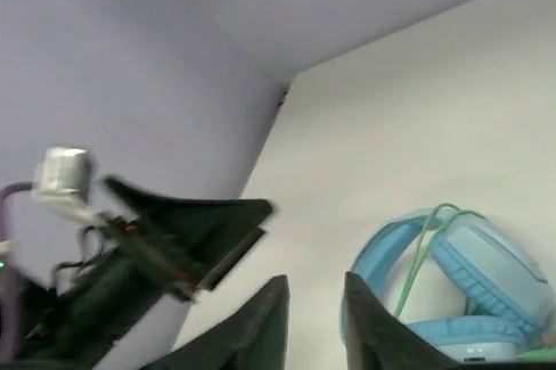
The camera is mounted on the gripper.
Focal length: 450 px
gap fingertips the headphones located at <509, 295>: 22.7 cm.
